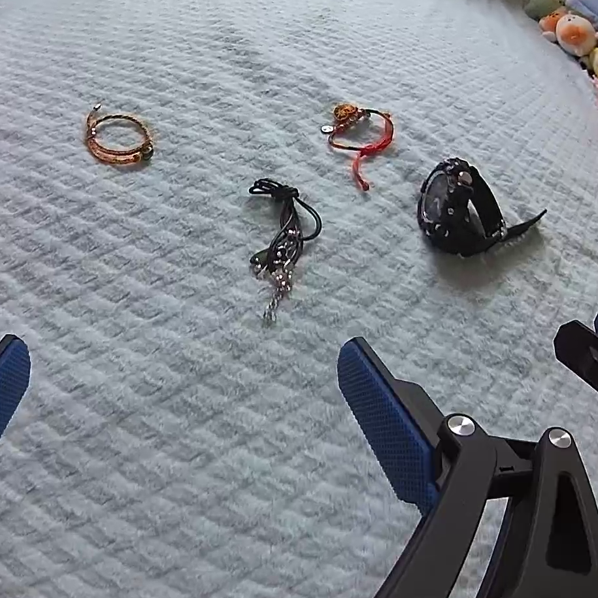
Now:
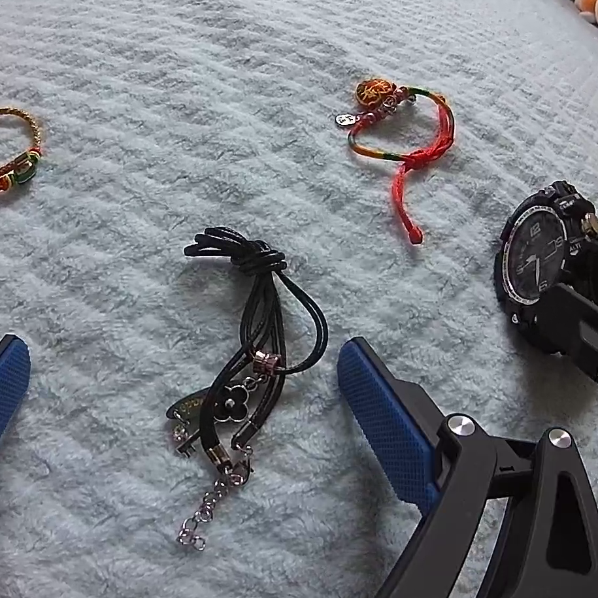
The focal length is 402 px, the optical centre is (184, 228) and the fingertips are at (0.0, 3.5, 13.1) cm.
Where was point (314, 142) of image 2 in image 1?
[309, 141]
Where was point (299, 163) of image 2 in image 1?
[301, 151]
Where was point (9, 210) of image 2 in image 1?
[140, 173]
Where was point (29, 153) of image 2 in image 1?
[148, 143]
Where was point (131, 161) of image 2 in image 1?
[210, 148]
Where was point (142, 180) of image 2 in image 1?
[219, 159]
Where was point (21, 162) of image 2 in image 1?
[144, 147]
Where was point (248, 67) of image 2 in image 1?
[268, 96]
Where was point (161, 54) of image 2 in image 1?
[213, 86]
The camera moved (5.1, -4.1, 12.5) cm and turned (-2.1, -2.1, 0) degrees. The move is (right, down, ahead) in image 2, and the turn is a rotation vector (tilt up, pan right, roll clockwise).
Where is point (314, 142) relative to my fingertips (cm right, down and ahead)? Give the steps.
Match in image 1: (309, 141)
Lens distortion: too large to triangulate
Depth ≈ 16.7 cm
Right of the camera ≈ 5.7 cm
Down from the camera ≈ -3.8 cm
From the fingertips = (right, down, depth) - fingertips = (5.7, -3.8, 16.7) - (0.0, 3.5, 13.1) = (5.7, -7.3, 3.6) cm
Would closing now pinch that exact spot? no
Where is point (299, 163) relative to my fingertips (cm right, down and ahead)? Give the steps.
Match in image 1: (301, 151)
Lens distortion: too large to triangulate
Depth ≈ 16.0 cm
Right of the camera ≈ 4.8 cm
Down from the camera ≈ -2.7 cm
From the fingertips = (right, down, depth) - fingertips = (4.8, -2.7, 16.0) - (0.0, 3.5, 13.1) = (4.8, -6.2, 2.9) cm
Would closing now pinch that exact spot? no
